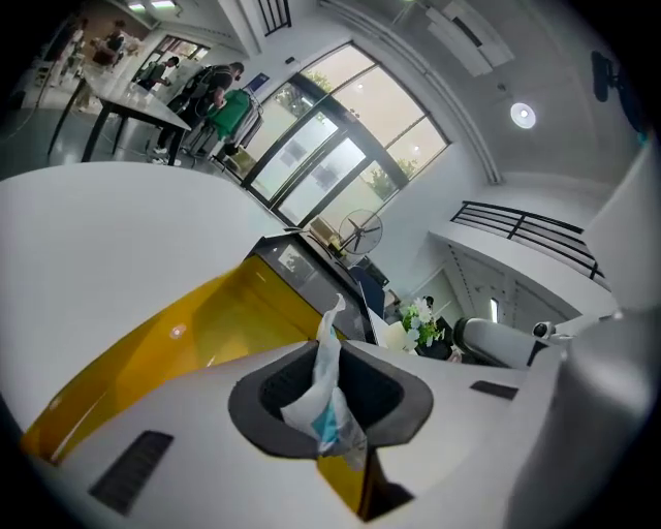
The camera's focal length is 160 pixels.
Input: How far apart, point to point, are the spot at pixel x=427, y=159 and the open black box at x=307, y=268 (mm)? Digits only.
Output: 4283
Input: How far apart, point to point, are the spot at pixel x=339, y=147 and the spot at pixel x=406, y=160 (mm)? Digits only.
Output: 1527
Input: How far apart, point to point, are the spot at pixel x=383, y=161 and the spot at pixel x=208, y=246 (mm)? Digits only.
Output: 3762
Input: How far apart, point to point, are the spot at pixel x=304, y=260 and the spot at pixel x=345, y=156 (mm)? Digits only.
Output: 3472
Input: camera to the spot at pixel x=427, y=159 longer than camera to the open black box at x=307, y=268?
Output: yes
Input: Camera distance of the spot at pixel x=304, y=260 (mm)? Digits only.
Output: 260
